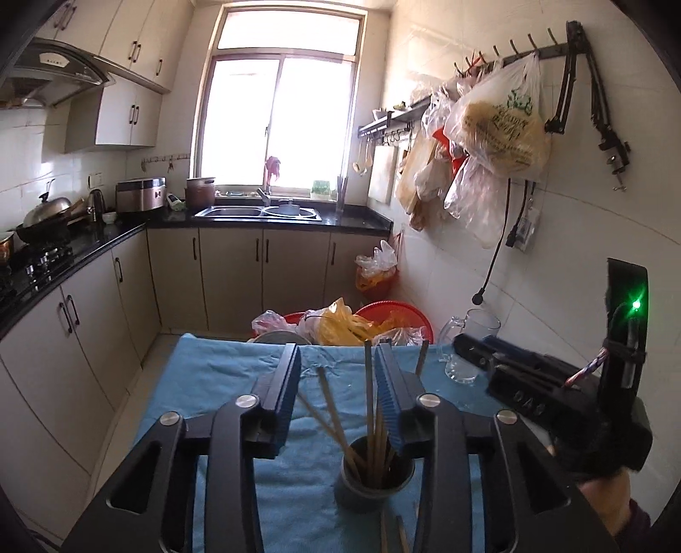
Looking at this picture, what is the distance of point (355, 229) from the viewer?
1.420m

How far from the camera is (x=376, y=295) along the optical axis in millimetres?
1389

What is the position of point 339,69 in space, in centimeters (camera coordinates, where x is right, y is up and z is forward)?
(0.3, 164.3, 151.4)

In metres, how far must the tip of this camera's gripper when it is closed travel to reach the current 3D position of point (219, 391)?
0.382

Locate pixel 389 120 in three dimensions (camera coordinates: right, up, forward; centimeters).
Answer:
(26.0, 83.9, 113.9)

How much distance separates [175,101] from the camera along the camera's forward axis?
4.258ft

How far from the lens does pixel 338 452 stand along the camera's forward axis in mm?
338

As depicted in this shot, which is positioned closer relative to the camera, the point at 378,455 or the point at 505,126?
the point at 378,455

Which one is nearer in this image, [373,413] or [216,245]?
[373,413]

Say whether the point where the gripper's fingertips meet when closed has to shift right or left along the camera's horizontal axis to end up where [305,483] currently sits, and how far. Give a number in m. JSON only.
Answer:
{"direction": "left", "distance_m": 0.045}

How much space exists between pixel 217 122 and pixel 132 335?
1.585 meters

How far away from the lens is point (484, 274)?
71.2cm

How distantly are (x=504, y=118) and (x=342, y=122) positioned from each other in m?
1.610

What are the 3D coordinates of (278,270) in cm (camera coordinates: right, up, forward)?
(-34.1, 7.4, 145.2)

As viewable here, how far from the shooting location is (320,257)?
1458 mm

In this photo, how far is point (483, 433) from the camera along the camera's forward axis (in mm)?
64

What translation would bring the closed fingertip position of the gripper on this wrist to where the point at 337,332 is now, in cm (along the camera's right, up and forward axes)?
(-0.4, -12.9, 73.5)

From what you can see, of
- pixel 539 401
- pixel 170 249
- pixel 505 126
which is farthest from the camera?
pixel 170 249

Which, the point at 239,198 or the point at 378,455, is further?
the point at 239,198

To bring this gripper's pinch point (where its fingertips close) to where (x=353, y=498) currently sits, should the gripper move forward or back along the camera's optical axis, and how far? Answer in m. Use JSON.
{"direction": "forward", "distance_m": 0.098}

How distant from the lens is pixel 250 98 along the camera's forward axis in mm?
1518

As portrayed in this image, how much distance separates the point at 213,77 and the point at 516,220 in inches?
85.01

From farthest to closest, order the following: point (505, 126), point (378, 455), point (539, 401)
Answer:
1. point (505, 126)
2. point (378, 455)
3. point (539, 401)

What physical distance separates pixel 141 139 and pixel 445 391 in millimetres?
2100

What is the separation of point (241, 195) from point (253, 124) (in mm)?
560

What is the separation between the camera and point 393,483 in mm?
235

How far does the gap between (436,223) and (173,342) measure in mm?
1653
